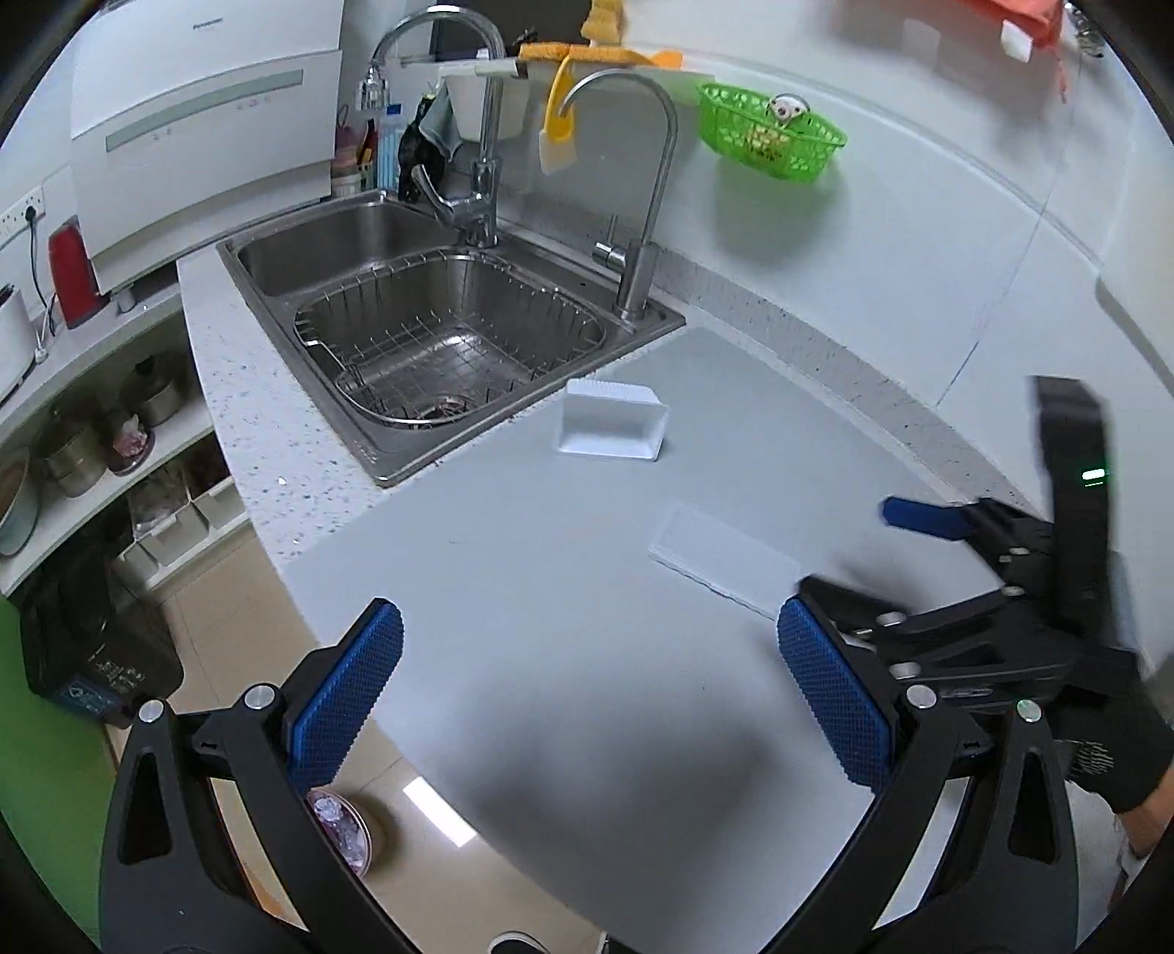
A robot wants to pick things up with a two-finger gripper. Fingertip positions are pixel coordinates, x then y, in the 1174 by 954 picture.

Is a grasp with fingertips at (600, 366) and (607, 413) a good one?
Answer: No

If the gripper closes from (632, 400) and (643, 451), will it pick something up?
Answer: Yes

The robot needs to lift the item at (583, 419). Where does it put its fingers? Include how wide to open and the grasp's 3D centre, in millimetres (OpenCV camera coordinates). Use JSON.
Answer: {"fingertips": [[556, 407], [666, 446]], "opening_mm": 90, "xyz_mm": [18, -38, 342]}

